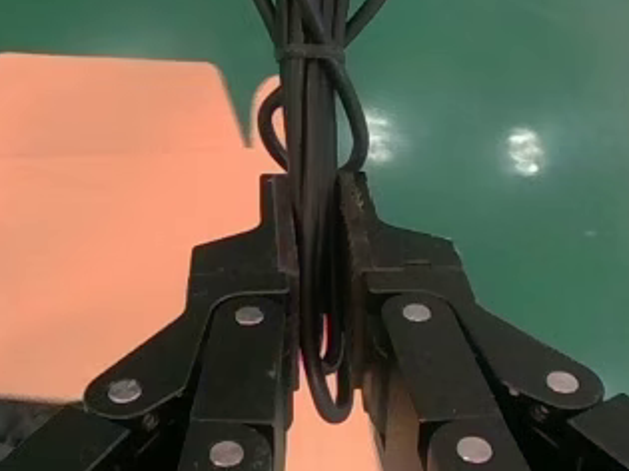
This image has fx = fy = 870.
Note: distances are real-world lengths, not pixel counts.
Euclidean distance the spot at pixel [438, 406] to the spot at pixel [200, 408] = 2.6 cm.
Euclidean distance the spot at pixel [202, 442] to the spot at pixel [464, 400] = 2.9 cm.
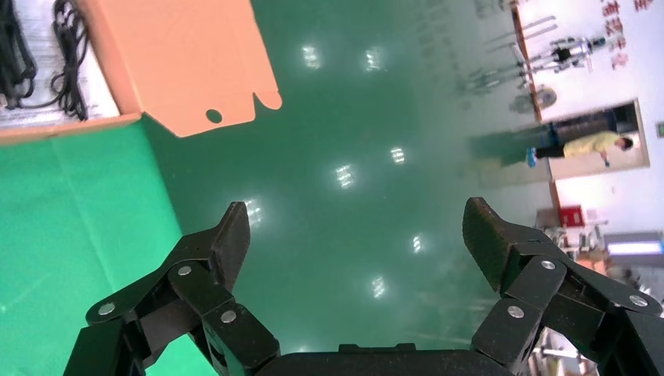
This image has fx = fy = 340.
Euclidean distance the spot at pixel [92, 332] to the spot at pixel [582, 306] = 12.3 cm.
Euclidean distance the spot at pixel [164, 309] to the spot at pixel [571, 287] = 11.5 cm.
